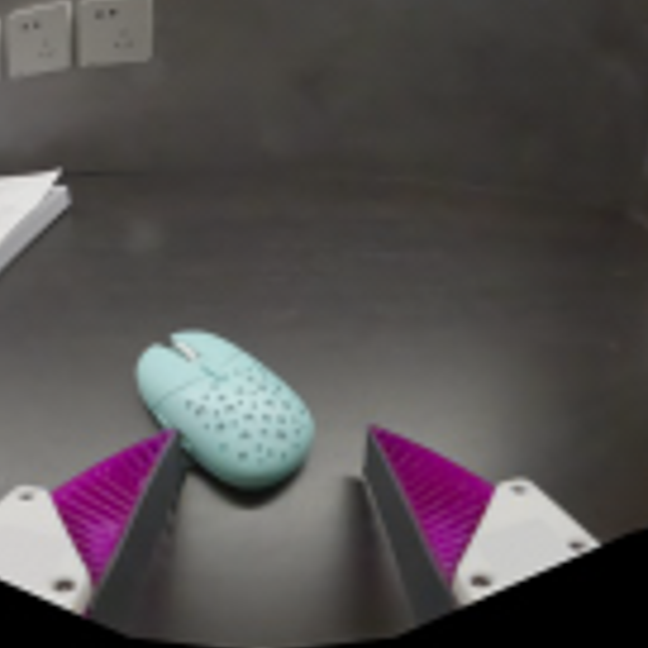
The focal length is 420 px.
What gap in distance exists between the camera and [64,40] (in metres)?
0.322

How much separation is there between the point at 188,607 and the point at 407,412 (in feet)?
0.525

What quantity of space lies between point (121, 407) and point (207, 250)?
0.177 m

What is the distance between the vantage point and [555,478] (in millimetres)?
208

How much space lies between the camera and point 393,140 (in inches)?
20.06

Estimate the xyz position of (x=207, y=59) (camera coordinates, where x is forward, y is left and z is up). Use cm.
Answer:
(39.2, 12.5, 30.0)

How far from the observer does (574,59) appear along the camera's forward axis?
1.533ft

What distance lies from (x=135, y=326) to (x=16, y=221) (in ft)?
0.561

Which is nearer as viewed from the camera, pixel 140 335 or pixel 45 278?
pixel 140 335

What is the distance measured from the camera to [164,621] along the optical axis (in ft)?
0.421

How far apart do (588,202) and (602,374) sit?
1.742ft

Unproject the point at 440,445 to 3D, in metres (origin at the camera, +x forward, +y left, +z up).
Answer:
(0.224, -0.067, -0.069)

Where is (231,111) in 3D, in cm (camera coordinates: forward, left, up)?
(44.0, 10.5, 25.1)

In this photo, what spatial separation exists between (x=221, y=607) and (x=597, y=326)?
379mm

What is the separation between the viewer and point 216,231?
0.374 m

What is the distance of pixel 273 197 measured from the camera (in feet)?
1.462

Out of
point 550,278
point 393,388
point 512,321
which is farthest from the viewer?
point 550,278

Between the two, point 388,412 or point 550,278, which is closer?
point 388,412

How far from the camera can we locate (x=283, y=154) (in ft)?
1.616

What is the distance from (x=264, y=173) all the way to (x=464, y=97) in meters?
0.297

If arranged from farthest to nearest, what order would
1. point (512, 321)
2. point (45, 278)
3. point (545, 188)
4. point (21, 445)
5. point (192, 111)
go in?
1. point (545, 188)
2. point (192, 111)
3. point (512, 321)
4. point (45, 278)
5. point (21, 445)

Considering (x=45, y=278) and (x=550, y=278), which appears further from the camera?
(x=550, y=278)

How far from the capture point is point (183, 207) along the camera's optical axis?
40.4 cm
